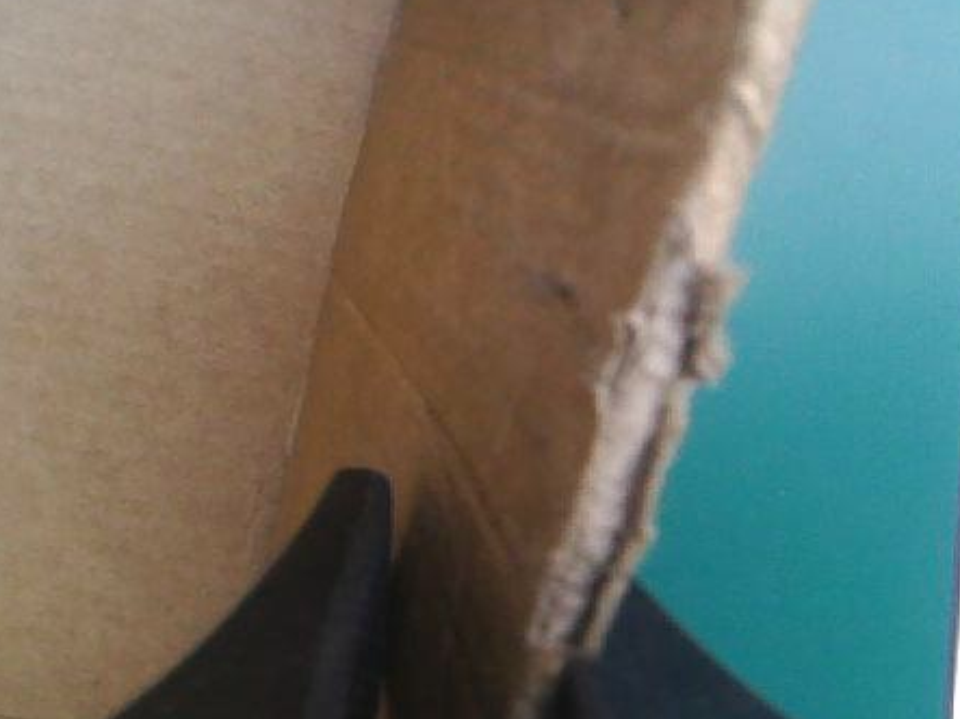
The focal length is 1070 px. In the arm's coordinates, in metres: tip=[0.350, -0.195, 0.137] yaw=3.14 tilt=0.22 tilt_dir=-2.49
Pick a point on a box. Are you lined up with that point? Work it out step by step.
Box: at (94, 278)
Going straight down, the gripper lands at: (447, 551)
Offset right in the picture ≈ -0.045 m
Offset up in the picture ≈ 0.017 m
Picture right, in the arm's axes = (cos(yaw), sin(yaw)) = (cos(3.14), sin(3.14)) = (-1.000, 0.002)
Picture up, in the arm's axes = (-sin(yaw), cos(yaw)) = (-0.002, -1.000)
Move = offset right * picture right + offset up * picture up = -0.045 * (-1.000, 0.002) + 0.017 * (-0.002, -1.000) = (0.045, -0.017) m
New position = tip + move = (0.350, -0.195) + (0.045, -0.017) = (0.395, -0.212) m
Length of the move = sqrt(0.045^2 + (-0.017)^2) = 0.048 m
Lined up (within 0.02 m)? 0.048 >= 0.02, so no
